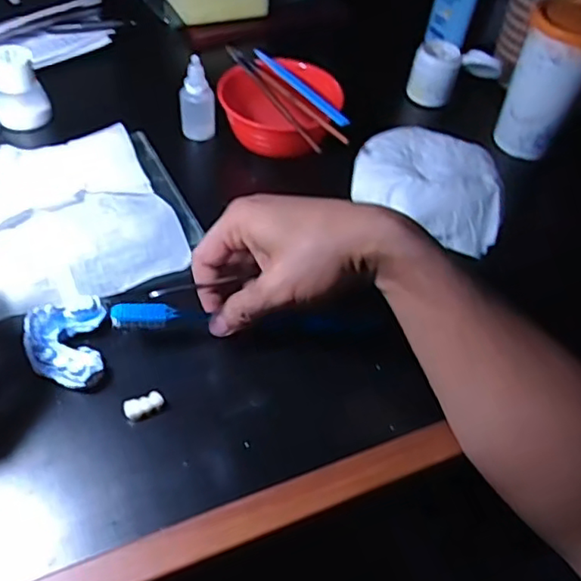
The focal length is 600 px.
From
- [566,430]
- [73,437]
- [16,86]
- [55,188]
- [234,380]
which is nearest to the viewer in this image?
[566,430]

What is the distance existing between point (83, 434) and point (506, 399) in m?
0.259

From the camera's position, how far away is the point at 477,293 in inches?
13.97

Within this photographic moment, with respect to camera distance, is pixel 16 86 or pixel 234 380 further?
pixel 16 86

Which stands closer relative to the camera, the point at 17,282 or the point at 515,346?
the point at 515,346

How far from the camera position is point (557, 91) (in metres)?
0.542

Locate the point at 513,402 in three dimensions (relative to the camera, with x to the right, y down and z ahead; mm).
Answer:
(126, 64, 347)

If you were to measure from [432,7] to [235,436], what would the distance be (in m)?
0.559

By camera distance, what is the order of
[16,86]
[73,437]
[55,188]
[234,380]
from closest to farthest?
[73,437] → [234,380] → [55,188] → [16,86]

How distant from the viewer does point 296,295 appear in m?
0.368

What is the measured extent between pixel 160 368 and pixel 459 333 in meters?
0.200

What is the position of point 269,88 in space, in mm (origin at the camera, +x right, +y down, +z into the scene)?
(-20, -179, 546)

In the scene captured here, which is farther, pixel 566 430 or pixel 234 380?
pixel 234 380

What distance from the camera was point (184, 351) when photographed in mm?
424

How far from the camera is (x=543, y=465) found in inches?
13.66

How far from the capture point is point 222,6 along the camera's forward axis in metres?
0.713

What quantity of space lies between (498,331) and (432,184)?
187 mm

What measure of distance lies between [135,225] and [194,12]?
367mm

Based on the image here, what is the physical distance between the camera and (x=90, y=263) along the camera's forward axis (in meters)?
0.450

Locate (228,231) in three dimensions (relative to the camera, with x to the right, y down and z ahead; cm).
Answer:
(-4.1, -3.7, 39.0)

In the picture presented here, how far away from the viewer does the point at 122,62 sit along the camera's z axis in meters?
0.724

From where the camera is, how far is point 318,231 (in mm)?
364

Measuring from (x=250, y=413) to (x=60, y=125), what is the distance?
1.440 ft
